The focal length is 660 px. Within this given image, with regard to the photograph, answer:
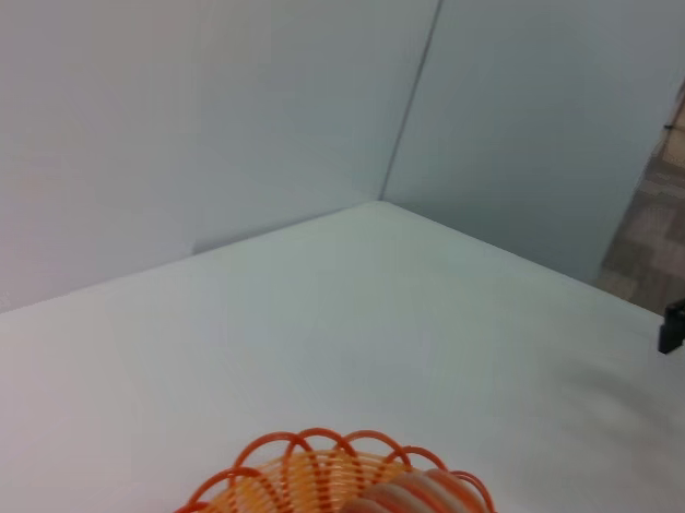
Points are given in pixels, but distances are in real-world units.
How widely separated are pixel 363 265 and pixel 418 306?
0.275 feet

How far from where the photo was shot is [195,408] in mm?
400

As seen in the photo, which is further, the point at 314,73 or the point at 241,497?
the point at 314,73

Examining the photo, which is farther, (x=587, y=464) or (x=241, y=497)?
(x=587, y=464)

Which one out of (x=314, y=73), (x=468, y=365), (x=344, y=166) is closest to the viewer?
(x=468, y=365)

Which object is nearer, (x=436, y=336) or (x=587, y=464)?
(x=587, y=464)

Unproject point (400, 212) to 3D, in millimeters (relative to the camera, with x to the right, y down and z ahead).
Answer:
(78, -59, 892)

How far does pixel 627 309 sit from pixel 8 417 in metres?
0.65

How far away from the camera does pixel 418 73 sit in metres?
0.85

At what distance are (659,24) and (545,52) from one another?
13.3 cm

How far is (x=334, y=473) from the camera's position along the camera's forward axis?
0.33 metres

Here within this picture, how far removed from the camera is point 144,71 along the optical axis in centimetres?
45.8

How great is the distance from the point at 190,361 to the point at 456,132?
540 mm

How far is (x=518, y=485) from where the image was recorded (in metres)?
0.42

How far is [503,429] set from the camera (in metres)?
0.47

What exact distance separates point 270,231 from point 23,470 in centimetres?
40.5

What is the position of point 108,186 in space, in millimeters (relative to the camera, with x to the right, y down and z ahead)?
(-166, -50, 474)

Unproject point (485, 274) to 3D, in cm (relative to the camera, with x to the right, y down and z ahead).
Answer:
(16.1, 2.0, 75.2)

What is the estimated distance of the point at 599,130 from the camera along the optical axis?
32.97 inches

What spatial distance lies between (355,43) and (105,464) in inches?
19.29

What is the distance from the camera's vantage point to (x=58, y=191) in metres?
0.44

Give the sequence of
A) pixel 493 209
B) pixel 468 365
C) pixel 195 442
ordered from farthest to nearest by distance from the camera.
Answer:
1. pixel 493 209
2. pixel 468 365
3. pixel 195 442

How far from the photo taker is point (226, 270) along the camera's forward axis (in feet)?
1.92
